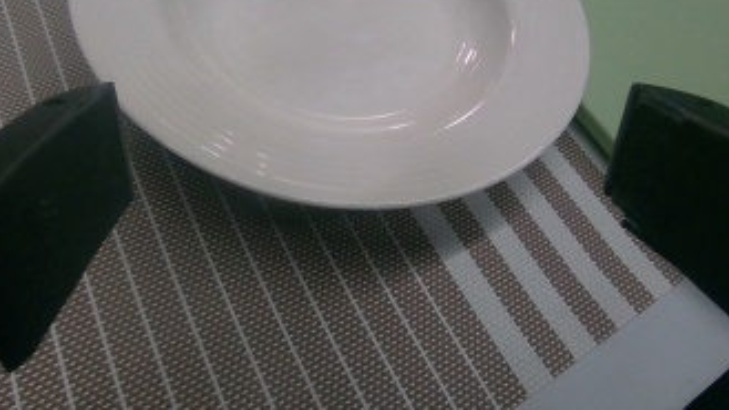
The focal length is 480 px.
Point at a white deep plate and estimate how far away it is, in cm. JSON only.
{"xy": [331, 29], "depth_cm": 22.0}
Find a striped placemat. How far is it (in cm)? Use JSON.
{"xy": [255, 302], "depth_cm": 16.2}
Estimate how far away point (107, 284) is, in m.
0.157
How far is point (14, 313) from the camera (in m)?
0.061
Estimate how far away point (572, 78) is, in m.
0.196
